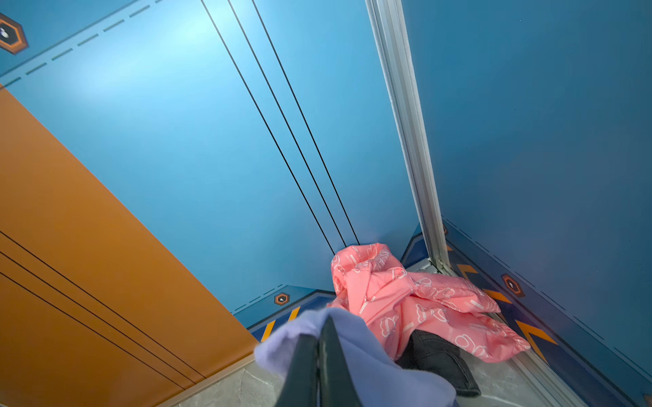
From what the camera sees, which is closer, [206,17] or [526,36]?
[526,36]

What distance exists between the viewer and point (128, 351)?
603mm

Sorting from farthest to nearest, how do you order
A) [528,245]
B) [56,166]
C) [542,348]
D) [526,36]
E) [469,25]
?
[542,348] → [56,166] → [528,245] → [469,25] → [526,36]

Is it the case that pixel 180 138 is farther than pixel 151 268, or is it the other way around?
pixel 151 268

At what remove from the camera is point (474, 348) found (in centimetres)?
42.2

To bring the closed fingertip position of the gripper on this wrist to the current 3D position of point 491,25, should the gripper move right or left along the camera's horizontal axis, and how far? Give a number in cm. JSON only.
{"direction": "right", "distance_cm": 20.2}

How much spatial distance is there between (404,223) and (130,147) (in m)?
0.641

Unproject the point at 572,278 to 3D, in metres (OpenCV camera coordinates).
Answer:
(0.348, 0.105, 0.313)

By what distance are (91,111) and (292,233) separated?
428 mm

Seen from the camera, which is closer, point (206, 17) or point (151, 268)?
point (206, 17)

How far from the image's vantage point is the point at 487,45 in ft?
0.915

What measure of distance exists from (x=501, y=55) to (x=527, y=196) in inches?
7.17

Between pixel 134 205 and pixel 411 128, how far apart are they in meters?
0.591

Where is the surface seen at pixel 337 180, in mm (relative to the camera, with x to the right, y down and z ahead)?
(43, -35, 539)

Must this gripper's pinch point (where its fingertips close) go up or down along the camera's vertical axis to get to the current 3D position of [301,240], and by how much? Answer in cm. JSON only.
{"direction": "down", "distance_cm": 5.3}

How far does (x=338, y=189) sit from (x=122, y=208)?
17.79 inches

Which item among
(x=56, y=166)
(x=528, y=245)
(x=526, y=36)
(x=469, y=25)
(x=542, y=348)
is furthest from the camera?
(x=542, y=348)

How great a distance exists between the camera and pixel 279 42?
405 mm

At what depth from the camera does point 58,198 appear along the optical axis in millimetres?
424

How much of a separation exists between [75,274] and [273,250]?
416 millimetres

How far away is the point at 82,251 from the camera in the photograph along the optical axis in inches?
18.60

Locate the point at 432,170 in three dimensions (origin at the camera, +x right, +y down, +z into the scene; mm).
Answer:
(263, -58, 530)

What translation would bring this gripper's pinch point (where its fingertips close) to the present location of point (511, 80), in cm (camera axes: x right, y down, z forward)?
(23.1, -18.0, 17.7)

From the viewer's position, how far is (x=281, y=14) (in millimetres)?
389

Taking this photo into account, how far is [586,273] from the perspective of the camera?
0.953 ft

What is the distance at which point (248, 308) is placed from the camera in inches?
25.06

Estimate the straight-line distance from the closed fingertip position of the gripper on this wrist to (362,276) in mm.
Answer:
469
